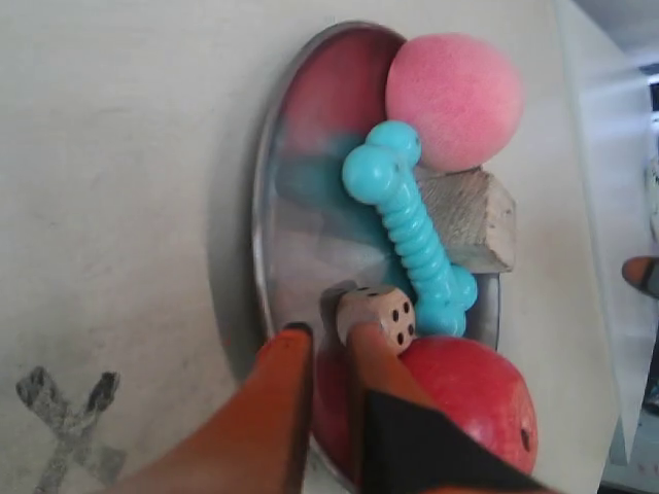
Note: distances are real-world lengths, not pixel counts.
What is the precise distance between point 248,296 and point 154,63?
89 millimetres

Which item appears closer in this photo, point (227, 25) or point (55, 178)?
point (55, 178)

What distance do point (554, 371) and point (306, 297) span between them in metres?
0.35

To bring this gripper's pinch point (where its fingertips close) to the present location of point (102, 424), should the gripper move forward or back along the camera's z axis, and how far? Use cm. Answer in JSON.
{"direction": "forward", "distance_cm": 2.5}

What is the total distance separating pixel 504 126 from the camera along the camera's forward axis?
0.890 ft

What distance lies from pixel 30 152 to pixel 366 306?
136 millimetres

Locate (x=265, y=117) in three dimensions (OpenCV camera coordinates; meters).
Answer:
(-0.026, -0.043, 0.207)

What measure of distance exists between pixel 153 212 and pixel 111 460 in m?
0.07

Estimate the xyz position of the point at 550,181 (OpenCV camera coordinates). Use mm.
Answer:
(237, -45, 542)

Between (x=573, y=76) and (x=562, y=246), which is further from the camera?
(x=573, y=76)

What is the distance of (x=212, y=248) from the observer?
0.18m

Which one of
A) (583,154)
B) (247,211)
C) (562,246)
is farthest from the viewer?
(583,154)

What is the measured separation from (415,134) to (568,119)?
1.552 ft

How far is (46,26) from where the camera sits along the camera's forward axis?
0.472ft

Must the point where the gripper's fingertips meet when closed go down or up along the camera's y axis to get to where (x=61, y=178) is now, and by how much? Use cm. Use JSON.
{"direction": "up", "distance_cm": 4.5}

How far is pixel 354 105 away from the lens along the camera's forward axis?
25.5cm

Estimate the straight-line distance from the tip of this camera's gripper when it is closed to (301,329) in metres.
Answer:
0.01

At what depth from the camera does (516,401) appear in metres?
0.21

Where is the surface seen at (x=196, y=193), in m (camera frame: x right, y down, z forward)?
(-0.047, -0.011, 0.180)

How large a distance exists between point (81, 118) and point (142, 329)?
0.215 ft

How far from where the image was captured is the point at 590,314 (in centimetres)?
60.7

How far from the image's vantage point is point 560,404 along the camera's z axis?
0.47 m

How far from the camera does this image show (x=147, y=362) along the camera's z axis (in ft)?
0.52

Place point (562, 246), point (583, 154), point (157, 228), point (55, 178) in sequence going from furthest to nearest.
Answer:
1. point (583, 154)
2. point (562, 246)
3. point (157, 228)
4. point (55, 178)

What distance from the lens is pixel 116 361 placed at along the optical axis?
0.15m

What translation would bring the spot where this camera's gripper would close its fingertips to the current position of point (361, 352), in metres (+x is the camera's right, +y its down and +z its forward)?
(0.005, -0.006, -0.019)

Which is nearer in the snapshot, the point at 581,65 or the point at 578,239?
the point at 578,239
